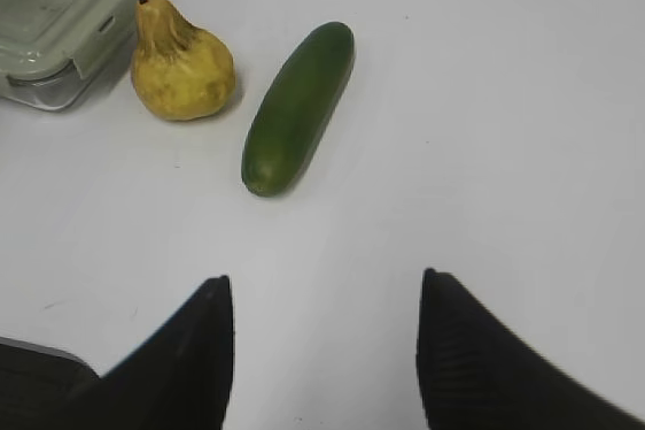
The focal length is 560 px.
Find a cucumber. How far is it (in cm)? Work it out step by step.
Position in the image: (308, 87)
Opposite edges: (266, 93), (326, 122)
Apparent size = sqrt((326 - 266)**2 + (122 - 93)**2) = 67 px
True size ~ 4.9 cm
Depth = focal length * true size / apparent size = 560 * 4.9 / 67 = 41.0 cm
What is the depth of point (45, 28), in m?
0.394
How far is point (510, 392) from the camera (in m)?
0.075
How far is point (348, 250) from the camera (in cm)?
38.1
